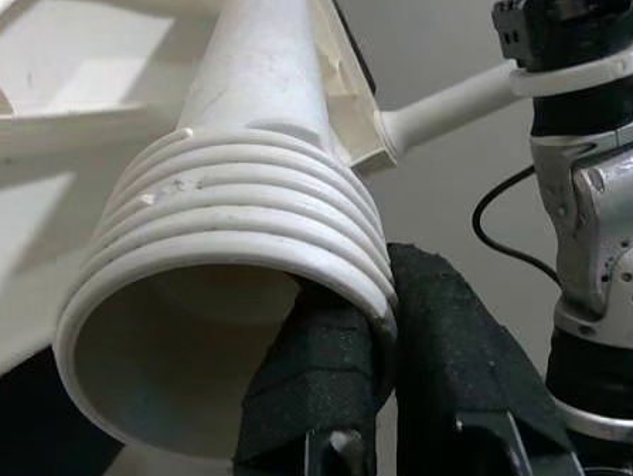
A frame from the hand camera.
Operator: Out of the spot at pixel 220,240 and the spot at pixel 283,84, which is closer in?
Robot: the spot at pixel 220,240
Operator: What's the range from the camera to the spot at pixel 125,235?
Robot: 7.3 cm
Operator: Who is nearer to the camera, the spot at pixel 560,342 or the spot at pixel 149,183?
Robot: the spot at pixel 149,183
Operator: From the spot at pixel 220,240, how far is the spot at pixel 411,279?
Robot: 3.0 cm
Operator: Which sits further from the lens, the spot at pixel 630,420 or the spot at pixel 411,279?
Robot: the spot at pixel 630,420
